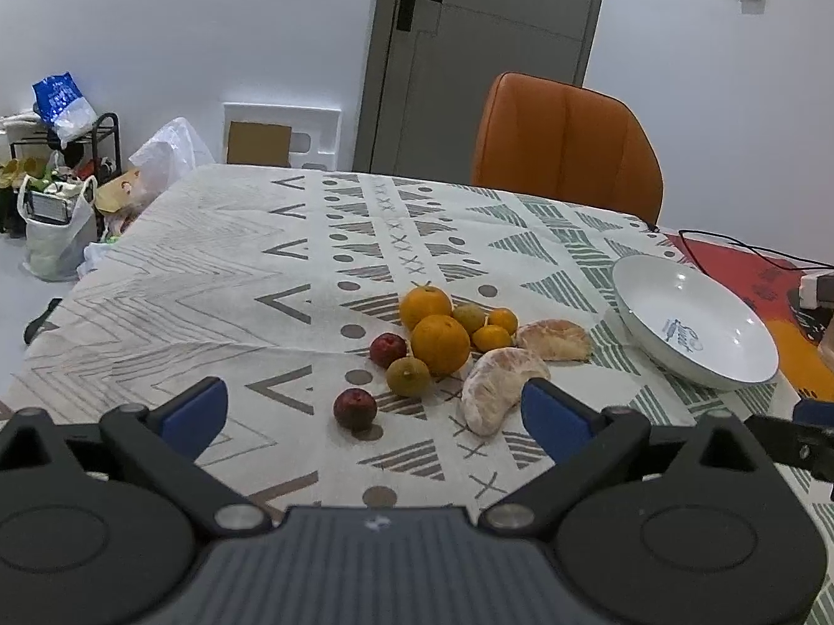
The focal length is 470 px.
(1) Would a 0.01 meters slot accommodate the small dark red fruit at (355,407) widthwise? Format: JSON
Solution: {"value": false}
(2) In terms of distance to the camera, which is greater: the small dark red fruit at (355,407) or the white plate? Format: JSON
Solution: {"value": "white plate"}
